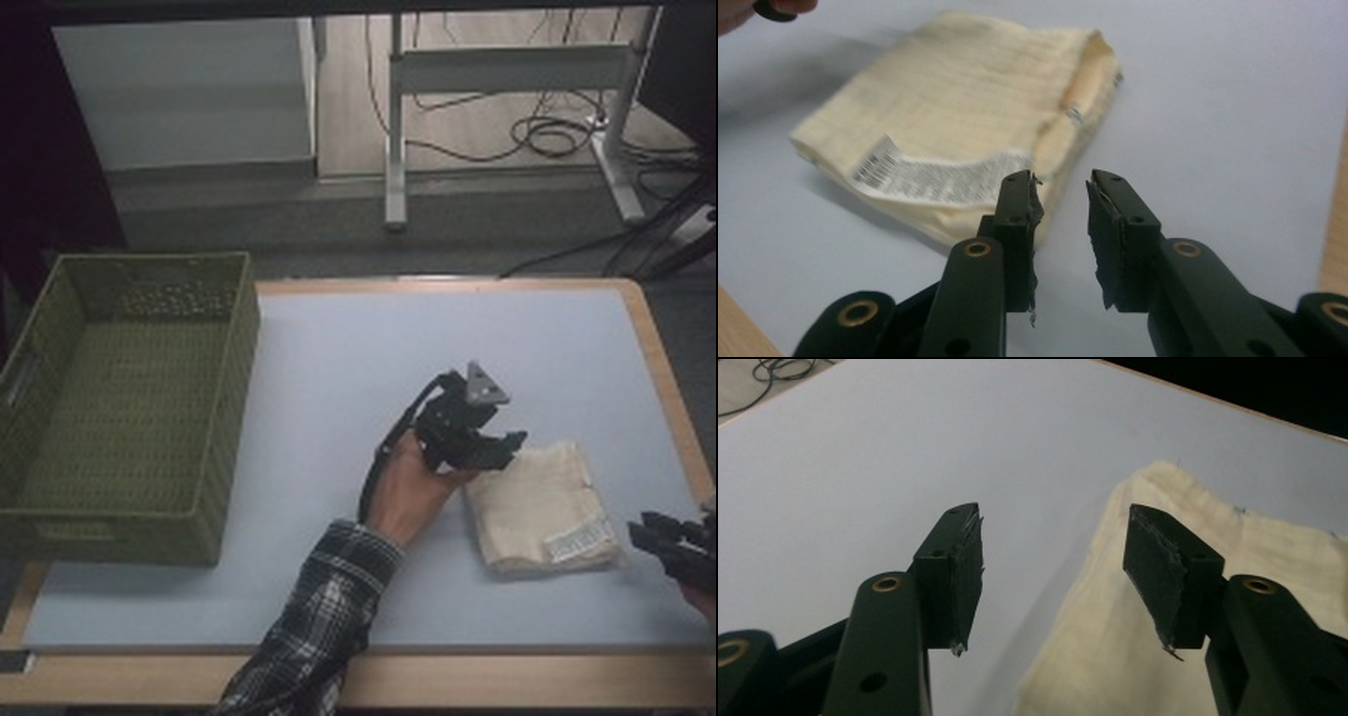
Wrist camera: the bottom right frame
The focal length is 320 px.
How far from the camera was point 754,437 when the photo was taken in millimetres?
237

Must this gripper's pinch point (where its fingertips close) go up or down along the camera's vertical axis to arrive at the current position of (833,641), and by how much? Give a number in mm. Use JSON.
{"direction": "down", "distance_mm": 20}

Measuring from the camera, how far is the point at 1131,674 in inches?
5.77

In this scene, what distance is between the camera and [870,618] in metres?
0.063

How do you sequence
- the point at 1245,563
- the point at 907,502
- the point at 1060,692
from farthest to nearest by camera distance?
the point at 907,502, the point at 1245,563, the point at 1060,692

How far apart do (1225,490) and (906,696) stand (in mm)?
217

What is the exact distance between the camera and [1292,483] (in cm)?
20.7

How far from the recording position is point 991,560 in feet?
0.590

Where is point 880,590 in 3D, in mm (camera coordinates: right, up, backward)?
(-34, -12, -72)

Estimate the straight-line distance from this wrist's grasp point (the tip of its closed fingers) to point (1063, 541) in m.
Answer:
0.075

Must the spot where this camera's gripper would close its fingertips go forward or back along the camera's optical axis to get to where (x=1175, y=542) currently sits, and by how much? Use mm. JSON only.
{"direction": "back", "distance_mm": 30}

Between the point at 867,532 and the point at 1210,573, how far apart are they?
183 millimetres

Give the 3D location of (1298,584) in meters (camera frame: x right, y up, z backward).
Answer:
(0.140, -0.024, -0.168)

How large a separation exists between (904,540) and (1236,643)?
6.75 inches

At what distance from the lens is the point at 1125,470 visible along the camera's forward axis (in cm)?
21.5

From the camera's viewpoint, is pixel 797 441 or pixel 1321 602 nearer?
pixel 1321 602

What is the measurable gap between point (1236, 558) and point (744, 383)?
1832 millimetres

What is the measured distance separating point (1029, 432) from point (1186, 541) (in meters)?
0.176

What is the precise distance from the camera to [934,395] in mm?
260

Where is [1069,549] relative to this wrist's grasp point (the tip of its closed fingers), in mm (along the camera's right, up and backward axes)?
(11, -4, -72)

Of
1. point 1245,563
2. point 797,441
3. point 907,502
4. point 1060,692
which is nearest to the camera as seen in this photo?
point 1060,692

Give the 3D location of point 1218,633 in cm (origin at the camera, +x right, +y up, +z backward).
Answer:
(4.3, -2.2, -7.4)

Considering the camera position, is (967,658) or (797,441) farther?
(797,441)

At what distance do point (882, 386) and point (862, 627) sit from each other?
26.8 cm

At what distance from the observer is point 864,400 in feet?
0.848

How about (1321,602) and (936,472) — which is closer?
(1321,602)

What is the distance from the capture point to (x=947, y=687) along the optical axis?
145 millimetres
